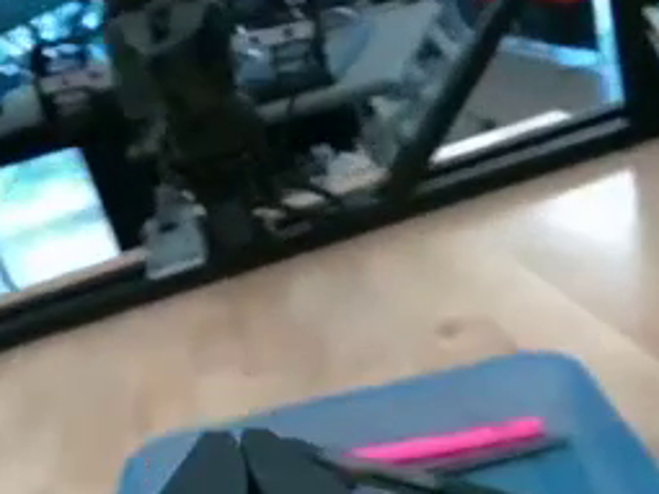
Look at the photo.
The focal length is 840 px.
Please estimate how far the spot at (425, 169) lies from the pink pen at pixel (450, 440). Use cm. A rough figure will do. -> About 39 centimeters apart.
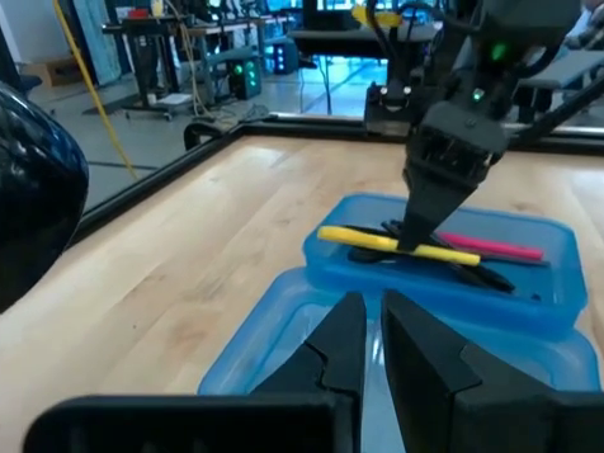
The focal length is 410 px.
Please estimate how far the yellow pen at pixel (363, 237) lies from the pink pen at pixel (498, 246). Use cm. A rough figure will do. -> About 13 centimeters apart.
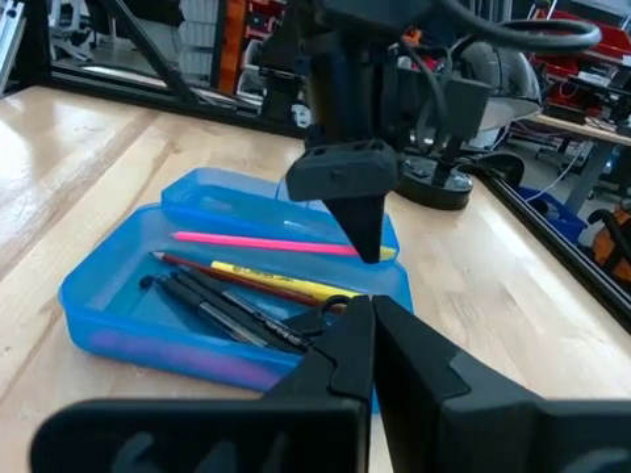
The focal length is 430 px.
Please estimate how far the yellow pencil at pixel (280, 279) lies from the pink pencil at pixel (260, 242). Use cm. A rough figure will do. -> About 4 centimeters apart.
